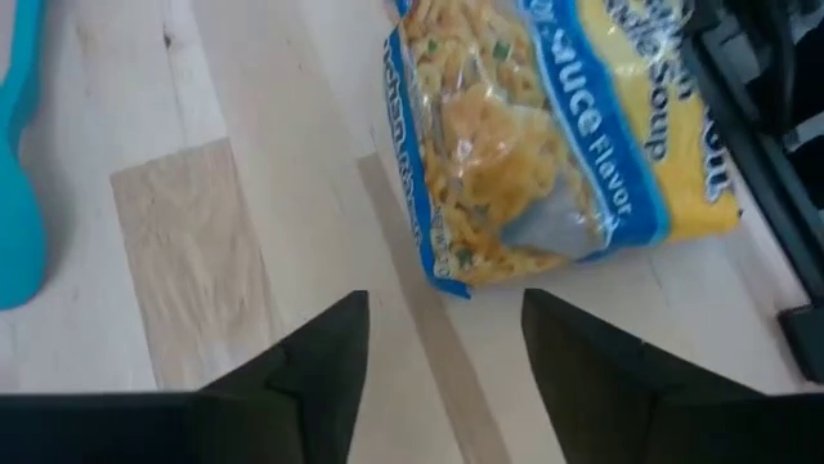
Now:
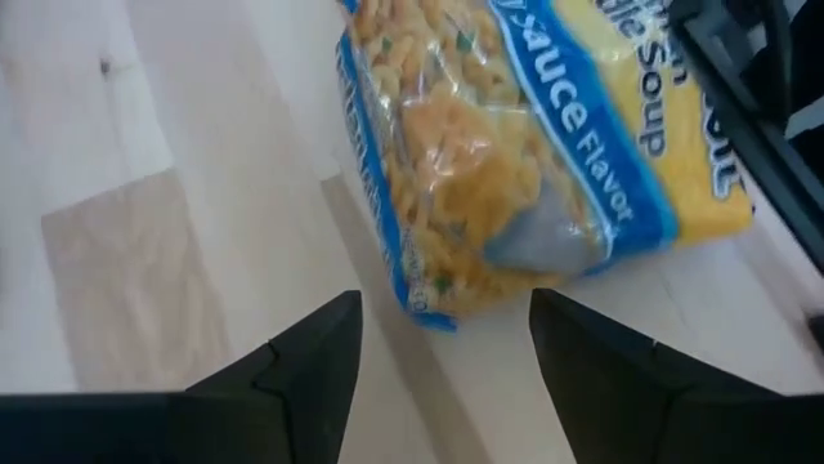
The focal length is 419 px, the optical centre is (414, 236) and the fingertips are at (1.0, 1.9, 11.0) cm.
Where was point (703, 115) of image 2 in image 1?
[703, 128]
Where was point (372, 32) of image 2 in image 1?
[420, 34]
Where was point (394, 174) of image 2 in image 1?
[430, 160]
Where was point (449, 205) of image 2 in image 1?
[476, 190]
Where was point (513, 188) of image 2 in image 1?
[531, 180]
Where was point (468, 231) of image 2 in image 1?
[489, 214]
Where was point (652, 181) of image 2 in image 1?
[651, 182]
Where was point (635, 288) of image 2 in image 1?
[628, 275]
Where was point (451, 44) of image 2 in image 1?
[489, 52]
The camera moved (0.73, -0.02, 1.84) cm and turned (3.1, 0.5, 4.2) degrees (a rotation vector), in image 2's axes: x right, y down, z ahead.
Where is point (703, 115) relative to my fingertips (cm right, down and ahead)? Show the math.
Match in image 1: (703, 128)
Lens distortion: small
Corrected for the turn = (703, 128) rotated by (-3.1, -0.5, -4.2) degrees = (686, 132)
Disparity in x = 686 - 703 = -17 px
Pixels from centre = 686 - 414 = 272 px
Depth = (focal length * move right - pixels from centre * move ahead) / disparity = (419 * 0.73 - 272 * 1.84) / (-17) = (305.87 - 500.48) / (-17) = -194.61 / (-17) = 11.4 cm
Right of the camera = (x - centre x) * depth / focal length = (703 - 414) * 11.4 / 419 = 7.9 cm
Down from the camera = (y - centre y) * depth / focal length = (115 - 236) * 11.4 / 419 = -3.3 cm
From the fingertips = (right, down, depth) - fingertips = (7.9, -3.3, 11.4) - (1.0, 1.9, 11.0) = (6.9, -5.2, 0.4) cm
Between the fingers? no
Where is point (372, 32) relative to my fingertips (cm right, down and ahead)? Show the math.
Match in image 1: (420, 34)
Lens distortion: small
Corrected for the turn = (420, 34) rotated by (-3.1, -0.5, -4.2) degrees = (403, 61)
Disparity in x = 403 - 372 = 31 px
Pixels from centre = 403 - 414 = -11 px
Depth = (focal length * move right - pixels from centre * move ahead) / disparity = (419 * 0.73 - (-11) * 1.84) / 31 = (305.87 - (-20.24)) / 31 = 326.11 / 31 = 10.5 cm
Right of the camera = (x - centre x) * depth / focal length = (372 - 414) * 10.5 / 419 = -1.1 cm
Down from the camera = (y - centre y) * depth / focal length = (32 - 236) * 10.5 / 419 = -5.1 cm
From the fingertips = (right, down, depth) - fingertips = (-1.1, -5.1, 10.5) - (1.0, 1.9, 11.0) = (-2.1, -7.0, -0.5) cm
Between the fingers? no
